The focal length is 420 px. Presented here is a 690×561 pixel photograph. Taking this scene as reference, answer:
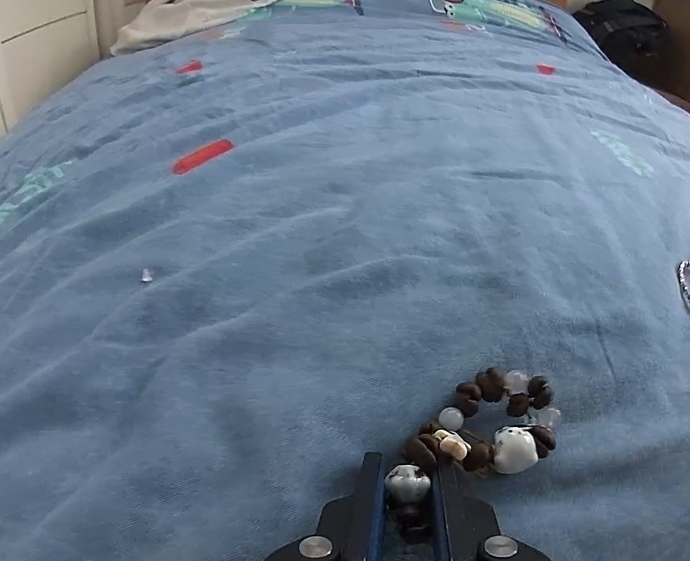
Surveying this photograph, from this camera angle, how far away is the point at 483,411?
0.410 ft

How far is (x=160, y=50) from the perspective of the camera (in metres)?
0.744

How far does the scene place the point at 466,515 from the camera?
0.258 ft

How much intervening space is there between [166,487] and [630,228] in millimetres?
264

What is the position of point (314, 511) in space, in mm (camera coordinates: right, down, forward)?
(-10, 63, 103)

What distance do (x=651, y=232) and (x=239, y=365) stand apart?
0.242 m

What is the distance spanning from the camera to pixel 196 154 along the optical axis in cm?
27.9

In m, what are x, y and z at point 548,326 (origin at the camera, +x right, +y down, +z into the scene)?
(0.079, 0.016, 0.150)

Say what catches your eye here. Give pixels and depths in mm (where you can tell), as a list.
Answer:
- bracelet [490,426]
- bedspread [289,276]: 174 mm

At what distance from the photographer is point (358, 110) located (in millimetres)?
328

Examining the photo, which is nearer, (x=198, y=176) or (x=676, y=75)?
(x=198, y=176)

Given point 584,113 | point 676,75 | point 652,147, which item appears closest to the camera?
point 652,147

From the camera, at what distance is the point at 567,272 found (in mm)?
174

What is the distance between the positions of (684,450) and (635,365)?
0.041 metres

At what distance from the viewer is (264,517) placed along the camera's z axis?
0.338 ft

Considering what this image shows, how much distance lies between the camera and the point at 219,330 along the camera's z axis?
0.154 meters

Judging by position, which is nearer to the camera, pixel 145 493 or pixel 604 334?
pixel 145 493

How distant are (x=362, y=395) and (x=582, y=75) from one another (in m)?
0.709
